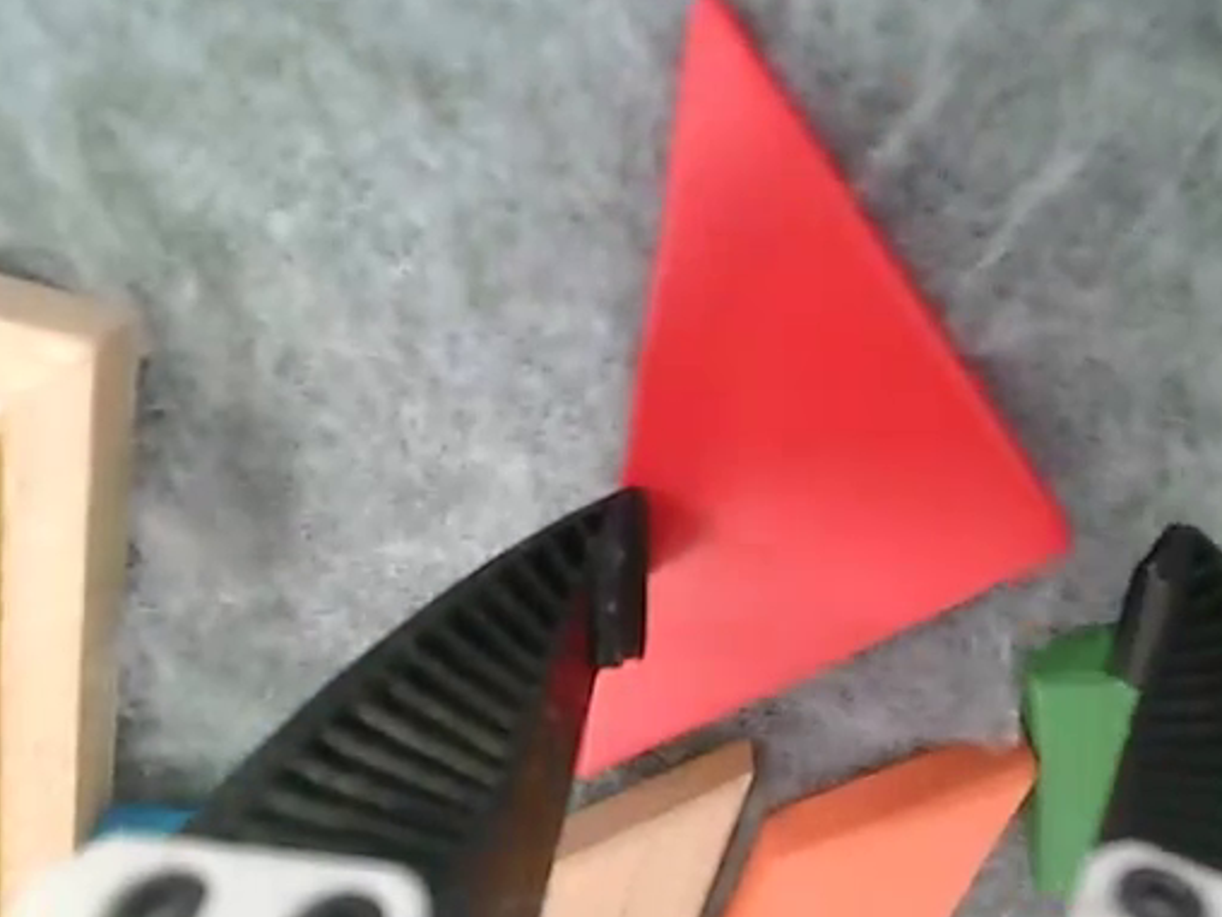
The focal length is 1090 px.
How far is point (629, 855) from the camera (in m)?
0.14
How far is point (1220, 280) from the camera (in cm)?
11.0
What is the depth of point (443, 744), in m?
0.09
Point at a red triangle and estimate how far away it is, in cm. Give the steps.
Position in the image: (785, 398)
Endpoints: (637, 380), (1011, 434)
Size in pixels = sqrt((1011 - 637)^2 + (434 - 380)^2) = 378 px
True size ≈ 3.8 cm
Distance = focal length * true size / size in pixels = 1090 * 3.8 / 378 = 11.0 cm
